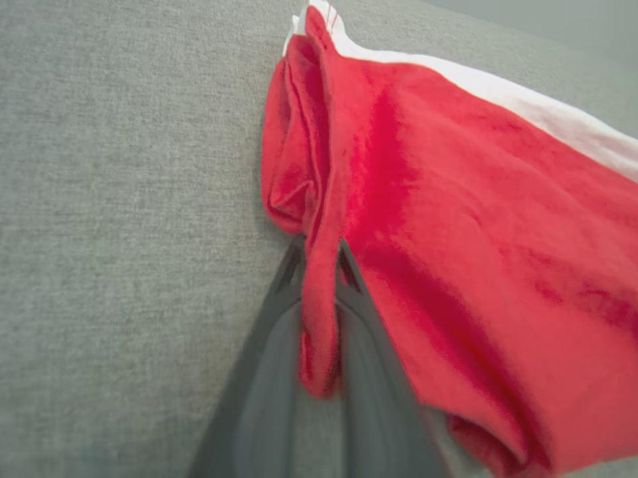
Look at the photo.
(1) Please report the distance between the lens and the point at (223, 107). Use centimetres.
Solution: 12.9 centimetres
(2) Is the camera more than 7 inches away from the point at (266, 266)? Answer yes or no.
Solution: no
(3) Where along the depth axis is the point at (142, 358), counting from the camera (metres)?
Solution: 0.084 metres
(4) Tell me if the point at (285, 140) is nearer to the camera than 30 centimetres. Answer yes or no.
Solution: yes
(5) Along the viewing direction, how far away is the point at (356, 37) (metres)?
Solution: 0.189 metres
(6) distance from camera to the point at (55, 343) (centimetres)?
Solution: 7.9 centimetres
